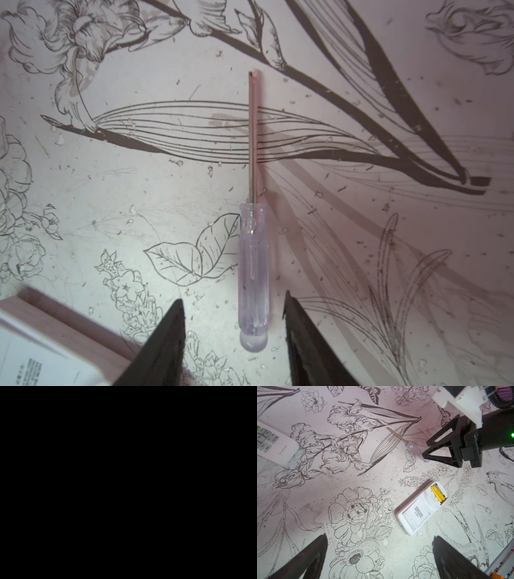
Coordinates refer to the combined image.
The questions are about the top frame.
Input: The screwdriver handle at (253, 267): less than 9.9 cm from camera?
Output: No
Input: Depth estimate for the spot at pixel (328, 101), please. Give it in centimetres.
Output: 12.9
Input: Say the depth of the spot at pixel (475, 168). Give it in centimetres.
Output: 12.6
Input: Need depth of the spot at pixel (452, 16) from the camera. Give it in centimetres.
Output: 12.6
